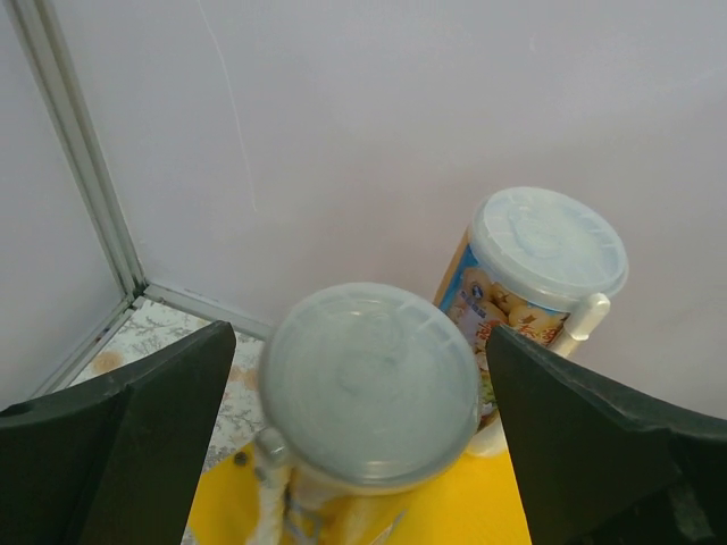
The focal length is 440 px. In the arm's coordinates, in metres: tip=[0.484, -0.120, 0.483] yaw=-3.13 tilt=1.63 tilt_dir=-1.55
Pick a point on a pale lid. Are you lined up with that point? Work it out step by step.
Pale lid: at (369, 375)
Going straight down, the gripper lands at: (354, 334)
Gap right in the image ≈ 0.003 m
Gap up in the image ≈ -0.023 m
Image right, in the arm's axes = (cos(yaw), sin(yaw)) = (cos(-3.13), sin(-3.13)) = (-1.000, -0.012)
Image up, in the arm's axes = (-sin(yaw), cos(yaw)) = (0.012, -1.000)
Move = gap right * image right + gap up * image up = 0.003 * (-1.000, -0.012) + (-0.023) * (0.012, -1.000) = (-0.003, 0.023) m
Target = tip + move = (0.484, -0.120) + (-0.003, 0.023) = (0.481, -0.097) m
Length of the move = sqrt((-0.003)^2 + 0.023^2) = 0.023 m
Lined up (within 0.02 m)? 0.023 >= 0.02, so no
